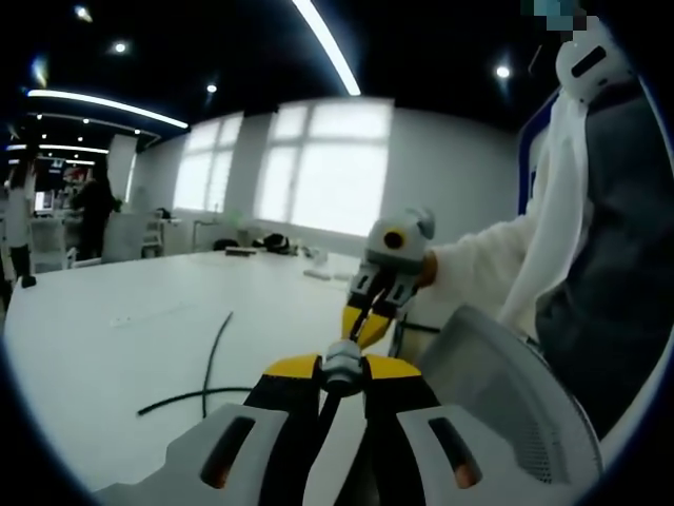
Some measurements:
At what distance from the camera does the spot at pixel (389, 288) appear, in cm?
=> 28.5 cm from the camera.
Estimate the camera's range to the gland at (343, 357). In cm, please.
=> About 9.7 cm.
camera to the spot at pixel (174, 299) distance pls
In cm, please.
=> Its depth is about 55.1 cm.
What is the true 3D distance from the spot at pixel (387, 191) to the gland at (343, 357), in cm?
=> ~242.5 cm
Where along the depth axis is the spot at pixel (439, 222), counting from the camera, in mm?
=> 2211 mm.
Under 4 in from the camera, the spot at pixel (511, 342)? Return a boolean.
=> False
